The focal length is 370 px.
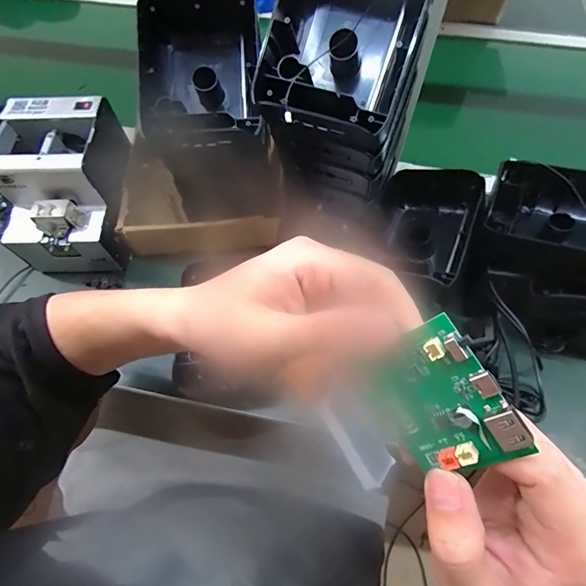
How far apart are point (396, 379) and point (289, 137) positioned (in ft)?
0.928

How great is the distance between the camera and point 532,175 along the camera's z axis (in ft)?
1.395

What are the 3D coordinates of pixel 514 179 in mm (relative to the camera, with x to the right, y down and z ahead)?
(262, -134, 433)

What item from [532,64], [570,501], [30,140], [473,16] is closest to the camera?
[570,501]

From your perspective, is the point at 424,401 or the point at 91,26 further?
the point at 91,26

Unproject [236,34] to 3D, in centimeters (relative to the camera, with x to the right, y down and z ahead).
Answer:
(-6.1, -28.1, 39.7)

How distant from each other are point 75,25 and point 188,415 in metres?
1.178

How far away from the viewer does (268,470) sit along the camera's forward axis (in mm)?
566

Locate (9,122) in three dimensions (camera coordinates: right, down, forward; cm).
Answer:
(-35.7, -21.4, 46.1)

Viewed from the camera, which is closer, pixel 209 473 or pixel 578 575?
pixel 578 575

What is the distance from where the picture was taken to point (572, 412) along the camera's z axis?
43.2 centimetres

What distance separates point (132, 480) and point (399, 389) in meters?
0.549

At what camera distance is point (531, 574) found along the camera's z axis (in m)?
0.139

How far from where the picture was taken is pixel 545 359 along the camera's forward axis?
1.483ft

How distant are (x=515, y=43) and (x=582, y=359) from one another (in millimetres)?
759

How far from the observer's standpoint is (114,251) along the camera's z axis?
501mm

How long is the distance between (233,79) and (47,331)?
32.2 centimetres

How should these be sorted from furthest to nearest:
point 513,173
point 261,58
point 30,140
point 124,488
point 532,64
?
point 532,64, point 124,488, point 30,140, point 513,173, point 261,58

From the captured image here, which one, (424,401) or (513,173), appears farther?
(513,173)

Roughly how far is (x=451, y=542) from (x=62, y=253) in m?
0.522

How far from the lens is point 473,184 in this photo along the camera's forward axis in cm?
42.0

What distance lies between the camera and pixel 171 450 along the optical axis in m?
0.584

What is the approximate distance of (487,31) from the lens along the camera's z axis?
2.627 ft
